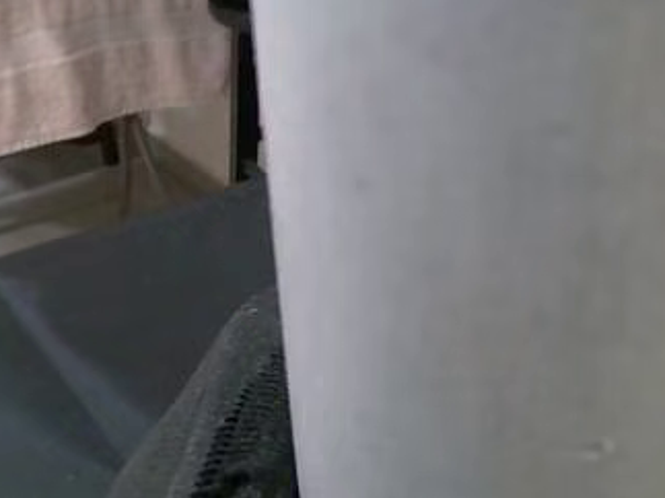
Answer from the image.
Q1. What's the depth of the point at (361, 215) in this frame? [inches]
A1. 2.1

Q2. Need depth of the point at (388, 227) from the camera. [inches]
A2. 2.1

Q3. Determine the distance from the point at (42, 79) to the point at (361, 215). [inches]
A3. 33.0

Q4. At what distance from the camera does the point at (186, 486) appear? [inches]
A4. 2.5

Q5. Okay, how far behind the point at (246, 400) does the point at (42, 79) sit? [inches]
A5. 29.9

